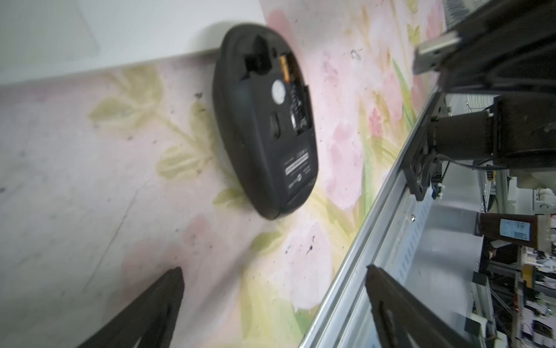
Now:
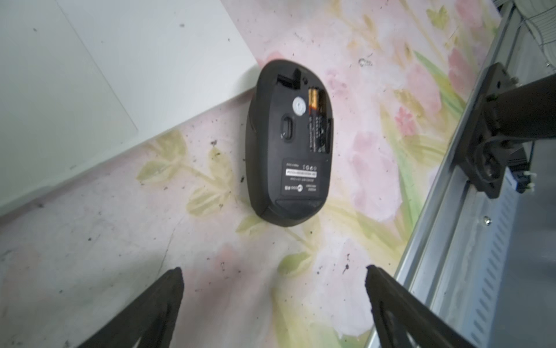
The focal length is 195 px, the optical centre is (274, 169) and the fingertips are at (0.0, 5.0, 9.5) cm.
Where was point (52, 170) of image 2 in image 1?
out of view
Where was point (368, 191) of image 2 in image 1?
[338, 180]
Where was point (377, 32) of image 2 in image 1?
[369, 29]
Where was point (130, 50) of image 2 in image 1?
out of view
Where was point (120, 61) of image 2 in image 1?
out of view
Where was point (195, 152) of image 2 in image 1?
[175, 101]
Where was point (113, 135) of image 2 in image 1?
[62, 49]
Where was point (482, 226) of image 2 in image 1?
[408, 222]
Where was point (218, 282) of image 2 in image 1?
[186, 257]
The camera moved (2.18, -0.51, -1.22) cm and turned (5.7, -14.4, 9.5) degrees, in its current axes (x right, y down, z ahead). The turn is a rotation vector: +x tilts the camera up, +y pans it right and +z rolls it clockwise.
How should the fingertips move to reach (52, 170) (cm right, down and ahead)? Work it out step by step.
Match in image 1: out of view, so can't triangulate
Depth by eye ≈ 8.9 cm
Right of the camera = (x - centre x) · depth / focal length = (52 - 274) · 8.9 / 195 = -10.1 cm
Down from the camera = (y - centre y) · depth / focal length = (170 - 169) · 8.9 / 195 = 0.0 cm
Offset = (right, down, depth) - fingertips = (-10.1, 0.0, 8.9) - (0.0, 5.0, 9.5) = (-10.1, -5.0, -0.6) cm
Would closing now pinch that exact spot? no
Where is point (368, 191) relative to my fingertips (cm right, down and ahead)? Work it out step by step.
Match in image 1: (338, 180)
Lens distortion: small
With the camera's turn undone = (338, 180) rotated by (-5.7, 14.4, -9.5) degrees = (402, 186)
Disparity in x = 402 - 368 = 34 px
Pixels from centre = 402 - 274 = 128 px
Depth = (focal length · move right - pixels from centre · move ahead) / disparity = (195 · 2.18 - 128 · (-1.22)) / 34 = (425.1 - (-156.16)) / 34 = 581.26 / 34 = 17.1 cm
Right of the camera = (x - centre x) · depth / focal length = (368 - 274) · 17.1 / 195 = 8.2 cm
Down from the camera = (y - centre y) · depth / focal length = (191 - 169) · 17.1 / 195 = 1.9 cm
Offset = (right, down, depth) - fingertips = (8.2, 1.9, 17.1) - (0.0, 5.0, 9.5) = (8.2, -3.1, 7.6) cm
Would closing now pinch that exact spot? no
